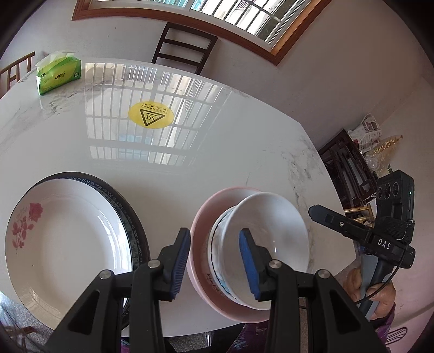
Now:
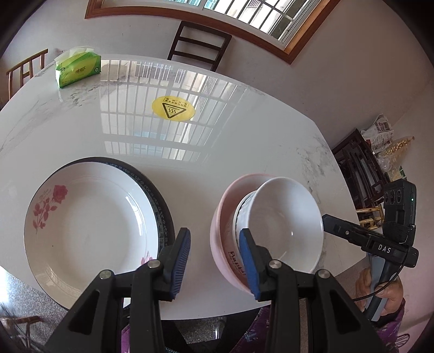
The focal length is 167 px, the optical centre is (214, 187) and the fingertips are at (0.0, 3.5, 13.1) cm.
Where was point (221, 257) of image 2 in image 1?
[197, 280]
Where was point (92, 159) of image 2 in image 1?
[65, 174]
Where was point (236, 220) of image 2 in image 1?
[212, 241]
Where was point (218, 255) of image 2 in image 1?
[195, 277]
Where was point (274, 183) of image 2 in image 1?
[255, 199]
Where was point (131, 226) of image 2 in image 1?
[105, 245]
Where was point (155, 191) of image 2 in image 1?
[128, 208]
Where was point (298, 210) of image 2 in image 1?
[282, 224]
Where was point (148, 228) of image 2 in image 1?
[121, 248]
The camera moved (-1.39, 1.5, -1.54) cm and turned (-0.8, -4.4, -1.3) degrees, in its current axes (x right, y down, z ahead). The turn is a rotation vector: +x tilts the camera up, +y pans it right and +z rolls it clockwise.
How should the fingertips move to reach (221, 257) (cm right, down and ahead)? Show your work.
In image 1: (197, 280)
Lens distortion: too large to triangulate
Depth ≈ 13.6 cm
Right of the camera ≈ 0.6 cm
Down from the camera ≈ 6.1 cm
Offset = (right, down, depth) − fingertips = (0.6, 6.1, 13.6) − (0.0, 3.5, 13.1) = (0.6, 2.6, 0.5) cm
Would the fingertips close on that exact spot? no
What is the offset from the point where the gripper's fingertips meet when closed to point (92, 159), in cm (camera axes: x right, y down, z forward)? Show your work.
In image 1: (65, 174)
Lens distortion: too large to triangulate
Depth ≈ 17.0 cm
Right of the camera ≈ -15.6 cm
Down from the camera ≈ -3.6 cm
Offset = (right, down, depth) − fingertips = (-15.6, -3.6, 17.0) − (0.0, 3.5, 13.1) = (-15.6, -7.1, 3.9) cm
Would the fingertips close on that exact spot? no
